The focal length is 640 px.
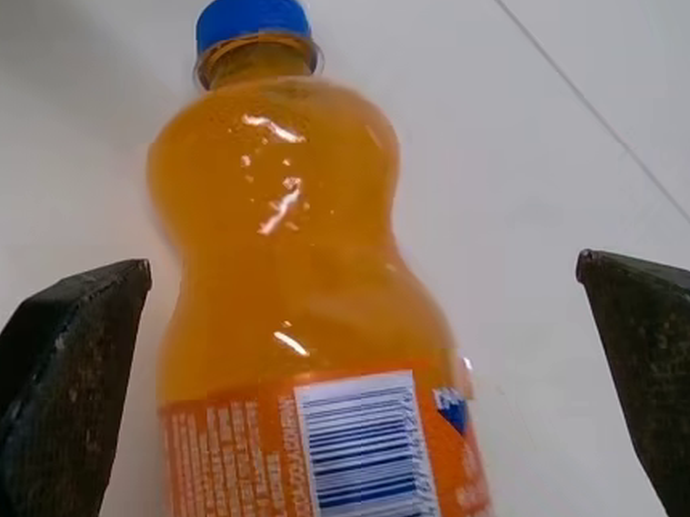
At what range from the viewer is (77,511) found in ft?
0.24

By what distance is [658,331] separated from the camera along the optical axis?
0.271ft

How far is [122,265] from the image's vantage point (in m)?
0.10

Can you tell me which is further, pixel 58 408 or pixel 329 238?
pixel 329 238

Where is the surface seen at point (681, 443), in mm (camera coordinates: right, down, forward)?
(41, 22, 80)

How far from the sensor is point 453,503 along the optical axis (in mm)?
112

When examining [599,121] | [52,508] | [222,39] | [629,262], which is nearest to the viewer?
[52,508]

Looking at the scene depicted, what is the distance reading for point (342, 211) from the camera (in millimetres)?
132

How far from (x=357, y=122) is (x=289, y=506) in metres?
0.08

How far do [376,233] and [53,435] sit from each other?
83 millimetres

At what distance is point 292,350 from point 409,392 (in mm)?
22

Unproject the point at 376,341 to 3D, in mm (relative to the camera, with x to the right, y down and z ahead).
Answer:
(5, 15, 115)

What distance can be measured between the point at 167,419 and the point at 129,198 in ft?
0.22

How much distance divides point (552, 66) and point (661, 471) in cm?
22.2

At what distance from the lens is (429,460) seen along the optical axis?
0.11 m

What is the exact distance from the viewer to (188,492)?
11.1 cm

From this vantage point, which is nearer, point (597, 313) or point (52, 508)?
point (52, 508)

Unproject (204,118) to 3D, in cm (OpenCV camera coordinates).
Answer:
(-3.0, -3.0, 13.2)

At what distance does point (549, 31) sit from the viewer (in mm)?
279

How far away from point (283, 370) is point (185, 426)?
0.02 meters

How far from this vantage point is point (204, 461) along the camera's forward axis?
10.9 cm

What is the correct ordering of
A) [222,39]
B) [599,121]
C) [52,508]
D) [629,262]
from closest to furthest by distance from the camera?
[52,508], [629,262], [222,39], [599,121]
